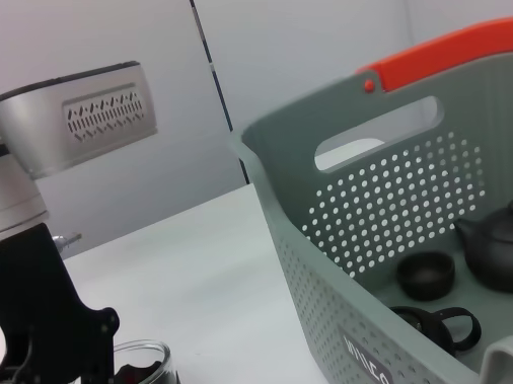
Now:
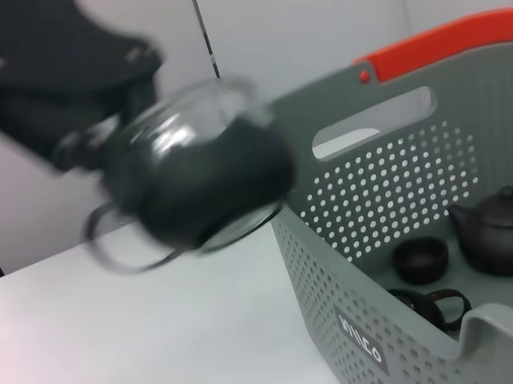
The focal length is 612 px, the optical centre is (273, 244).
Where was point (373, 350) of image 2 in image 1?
[381, 375]
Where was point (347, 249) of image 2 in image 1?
[349, 264]
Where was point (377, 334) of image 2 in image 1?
[386, 359]
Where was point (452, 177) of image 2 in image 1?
[458, 190]
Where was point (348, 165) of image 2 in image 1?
[351, 177]
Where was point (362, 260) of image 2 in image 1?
[365, 275]
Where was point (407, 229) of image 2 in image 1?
[411, 243]
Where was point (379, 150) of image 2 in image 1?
[384, 162]
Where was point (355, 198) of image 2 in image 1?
[358, 211]
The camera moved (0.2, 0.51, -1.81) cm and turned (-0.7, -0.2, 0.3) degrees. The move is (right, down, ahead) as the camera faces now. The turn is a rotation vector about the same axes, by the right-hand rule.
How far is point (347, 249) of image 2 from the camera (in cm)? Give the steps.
Same point in image 1: (349, 264)
Lens distortion: small
Corrected for the turn = (349, 264) rotated by (0.7, 0.2, -0.3) degrees = (351, 256)
Disparity in y = 256 - 249 = 7 px, too small to triangulate
Depth ≈ 53.0 cm
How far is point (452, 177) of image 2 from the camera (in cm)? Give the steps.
Same point in image 1: (458, 190)
Lens distortion: small
Corrected for the turn = (458, 190) rotated by (0.7, 0.2, -0.3) degrees = (460, 181)
Disparity in x = 460 - 452 = 8 px, too small to triangulate
Depth ≈ 54.2 cm
